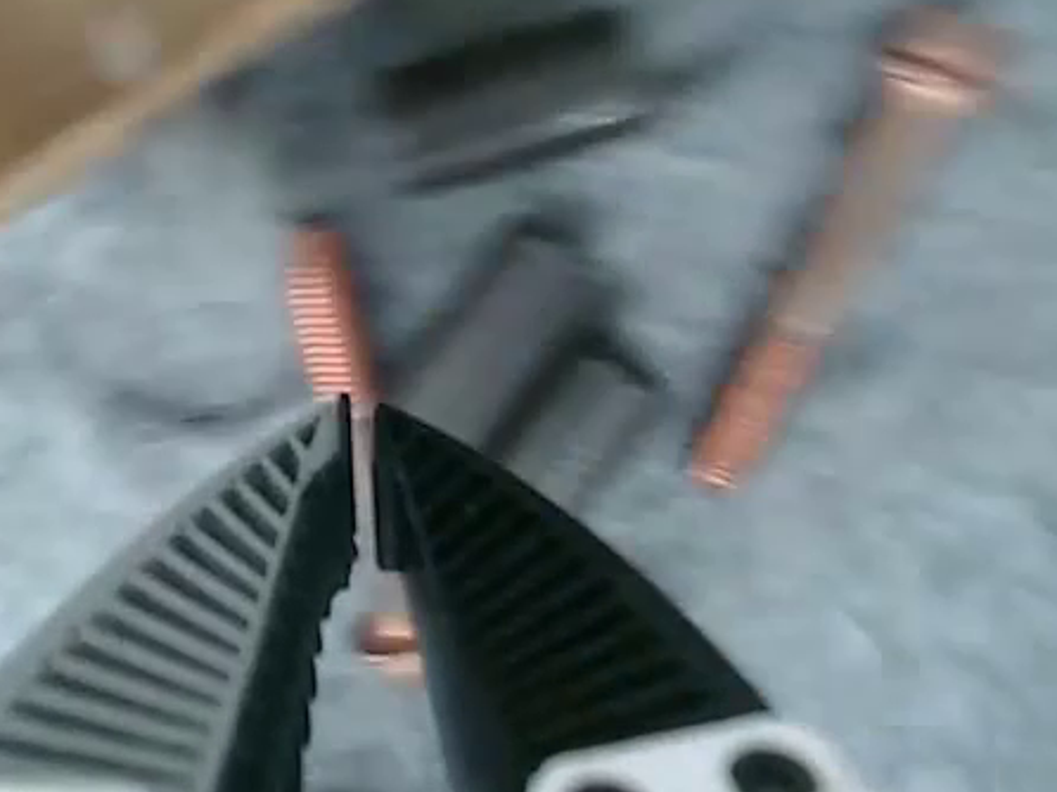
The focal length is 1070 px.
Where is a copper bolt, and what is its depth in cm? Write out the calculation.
Position in the image: (934, 60)
Opposite edges: (727, 486), (961, 18)
Size in the image = √((961 - 727)² + (486 - 18)²) = 523 px
Physical size ≈ 7.5 cm
Depth = focal length × physical size / size in the image = 1070 × 7.5 / 523 = 15.3 cm
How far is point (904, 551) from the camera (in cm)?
17.3
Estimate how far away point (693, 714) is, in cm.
8.3
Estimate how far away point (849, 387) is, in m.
0.165
